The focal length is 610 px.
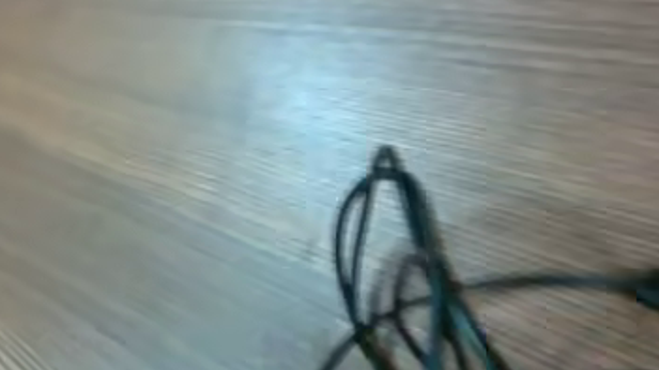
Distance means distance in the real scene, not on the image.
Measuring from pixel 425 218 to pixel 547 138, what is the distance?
0.053m

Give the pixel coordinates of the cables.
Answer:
[425,299]

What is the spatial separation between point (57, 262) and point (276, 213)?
0.165m

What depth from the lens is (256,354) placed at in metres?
0.275

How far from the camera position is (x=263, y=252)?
283 mm

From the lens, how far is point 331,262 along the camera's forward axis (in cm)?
26.5

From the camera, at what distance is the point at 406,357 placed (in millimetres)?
241

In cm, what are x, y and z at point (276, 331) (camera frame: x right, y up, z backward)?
(-2.4, -6.6, -27.2)

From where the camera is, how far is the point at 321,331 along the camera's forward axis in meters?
0.261

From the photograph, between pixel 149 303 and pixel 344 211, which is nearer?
pixel 344 211

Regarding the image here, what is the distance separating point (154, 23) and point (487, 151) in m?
0.216

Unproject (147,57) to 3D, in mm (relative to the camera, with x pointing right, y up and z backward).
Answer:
(-109, 76, -352)

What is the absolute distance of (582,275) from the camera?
0.218 metres

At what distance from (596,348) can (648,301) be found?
0.072 ft

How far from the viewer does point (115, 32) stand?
0.372 metres

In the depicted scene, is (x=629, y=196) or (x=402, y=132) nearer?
(x=629, y=196)

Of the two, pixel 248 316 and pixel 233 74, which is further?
pixel 233 74

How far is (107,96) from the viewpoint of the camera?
363 mm
